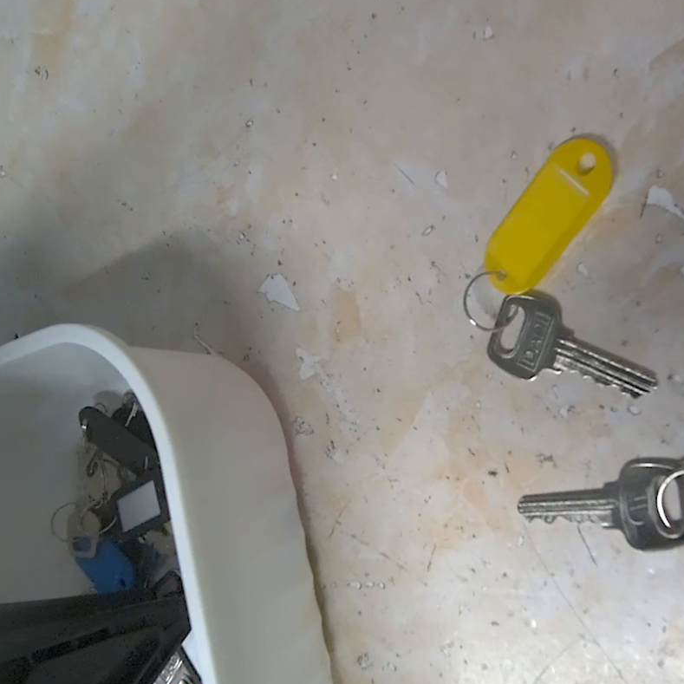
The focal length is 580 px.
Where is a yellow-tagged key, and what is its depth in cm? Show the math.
Position in the image: (567, 192)
Endpoints: (520, 195), (575, 235)
Span in pixels = √((575 − 520)² + (235 − 195)²) = 68 px
Real span ≈ 2.1 cm
Depth = focal length × real span ÷ span in pixels = 580 × 2.1 ÷ 68 = 17.9 cm
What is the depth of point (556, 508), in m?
0.184
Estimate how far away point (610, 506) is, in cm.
17.6
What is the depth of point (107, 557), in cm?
26.2
